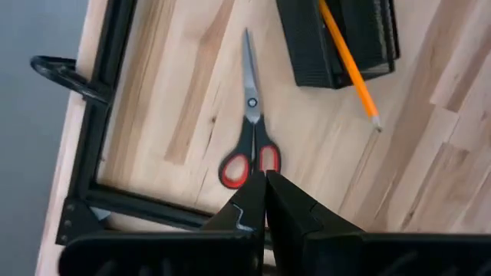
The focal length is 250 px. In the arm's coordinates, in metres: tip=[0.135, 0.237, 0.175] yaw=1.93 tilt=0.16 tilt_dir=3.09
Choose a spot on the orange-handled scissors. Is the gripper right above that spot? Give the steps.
Orange-handled scissors: pixel (252, 133)
Where the gripper would land: (246, 124)
Gap right in the image ≈ 0.007 m
Gap up in the image ≈ -0.011 m
Image right, in the arm's axes = (cos(yaw), sin(yaw)) = (cos(1.93), sin(1.93)) = (-0.352, 0.936)
Image up, in the arm's axes = (-sin(yaw), cos(yaw)) = (-0.936, -0.352)
Move = gap right × image right + gap up × image up = 0.007 × (-0.352, 0.936) + (-0.011) × (-0.936, -0.352) = (0.008, 0.010) m
Goal = tip + move = (0.135, 0.237) + (0.008, 0.010) = (0.143, 0.247) m
Distance to move = √(0.008² + 0.010²) = 0.013 m
Lined up (within 0.02 m)? 0.013 < 0.02, so yes
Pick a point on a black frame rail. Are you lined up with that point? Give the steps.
Black frame rail: pixel (115, 55)
Where the gripper would land: (246, 124)
Gap right in the image ≈ -0.133 m
Gap up in the image ≈ 0.075 m
Image right, in the arm's axes = (cos(yaw), sin(yaw)) = (cos(1.93), sin(1.93)) = (-0.352, 0.936)
Image up, in the arm's axes = (-sin(yaw), cos(yaw)) = (-0.936, -0.352)
Move = gap right × image right + gap up × image up = -0.133 × (-0.352, 0.936) + 0.075 × (-0.936, -0.352) = (-0.023, -0.151) m
Goal = tip + move = (0.135, 0.237) + (-0.023, -0.151) = (0.112, 0.086) m
Distance to move = √((-0.023)² + (-0.151)²) = 0.153 m
Lined up (within 0.02 m)? 0.153 ≥ 0.02, so no
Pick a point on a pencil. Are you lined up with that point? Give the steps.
Pencil: pixel (349, 70)
Where the gripper would land: (246, 124)
Gap right in the image ≈ 0.083 m
Gap up in the image ≈ 0.056 m
Image right, in the arm's axes = (cos(yaw), sin(yaw)) = (cos(1.93), sin(1.93)) = (-0.352, 0.936)
Image up, in the arm's axes = (-sin(yaw), cos(yaw)) = (-0.936, -0.352)
Move = gap right × image right + gap up × image up = 0.083 × (-0.352, 0.936) + 0.056 × (-0.936, -0.352) = (-0.082, 0.058) m
Goal = tip + move = (0.135, 0.237) + (-0.082, 0.058) = (0.053, 0.295) m
Distance to move = √((-0.082)² + 0.058²) = 0.100 m
Lined up (within 0.02 m)? 0.100 ≥ 0.02, so no
